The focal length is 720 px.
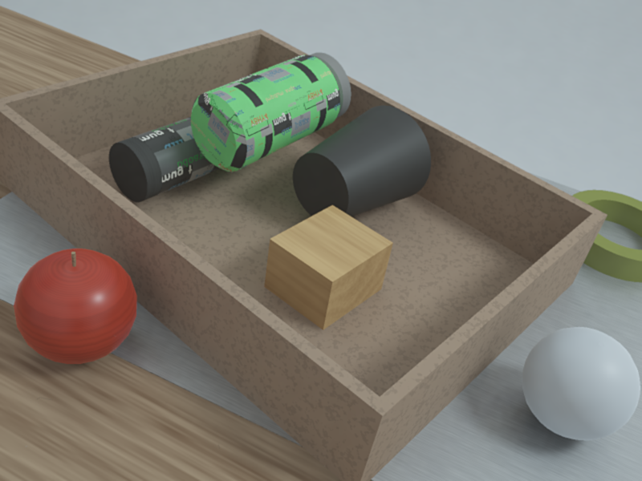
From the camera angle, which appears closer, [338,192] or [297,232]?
[297,232]

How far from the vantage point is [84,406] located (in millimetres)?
448

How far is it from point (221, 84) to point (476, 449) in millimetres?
454

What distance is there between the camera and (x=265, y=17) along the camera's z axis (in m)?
2.595

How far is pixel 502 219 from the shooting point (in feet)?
2.087

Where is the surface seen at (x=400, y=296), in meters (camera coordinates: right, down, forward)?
(0.063, 0.044, 0.571)

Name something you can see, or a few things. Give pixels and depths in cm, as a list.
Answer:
- cup (364, 164): 58.3 cm
- block (327, 265): 51.0 cm
- bottle (157, 161): 58.7 cm
- ball (581, 383): 44.5 cm

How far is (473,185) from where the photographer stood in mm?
643

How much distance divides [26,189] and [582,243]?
17.49 inches

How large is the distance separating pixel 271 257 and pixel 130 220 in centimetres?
10.7

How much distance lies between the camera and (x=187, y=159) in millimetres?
608

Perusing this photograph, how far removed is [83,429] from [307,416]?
0.447ft

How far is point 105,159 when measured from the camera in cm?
65.3

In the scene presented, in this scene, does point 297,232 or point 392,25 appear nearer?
point 297,232

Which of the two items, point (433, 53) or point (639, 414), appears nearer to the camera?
point (639, 414)

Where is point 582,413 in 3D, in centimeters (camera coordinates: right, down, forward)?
(16.2, 10.7, 44.6)

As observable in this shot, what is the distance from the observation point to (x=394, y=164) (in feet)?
1.970

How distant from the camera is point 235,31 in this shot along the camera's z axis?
2455 mm
